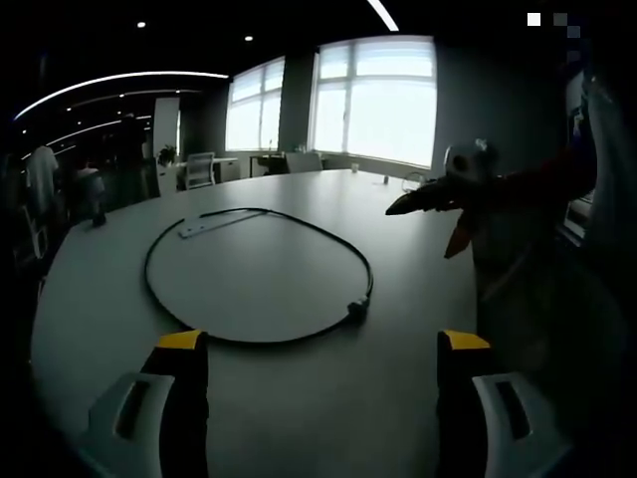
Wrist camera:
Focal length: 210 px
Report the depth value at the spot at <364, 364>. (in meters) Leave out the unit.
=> 0.189
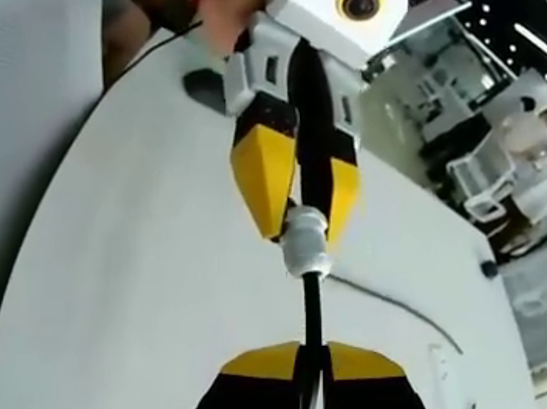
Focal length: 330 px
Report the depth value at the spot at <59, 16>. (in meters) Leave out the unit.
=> 0.223
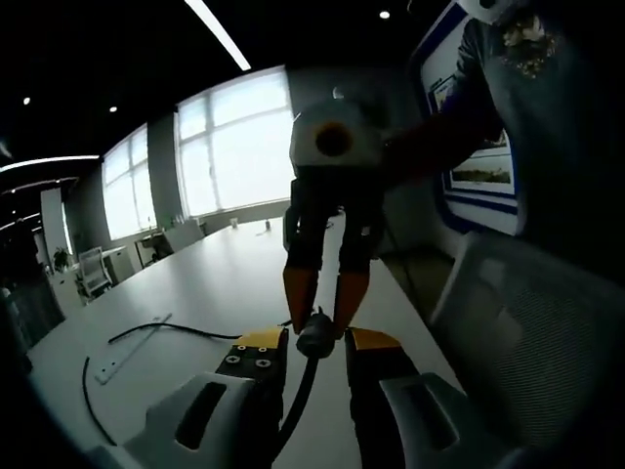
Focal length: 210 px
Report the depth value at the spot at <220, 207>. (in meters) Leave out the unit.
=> 2.575
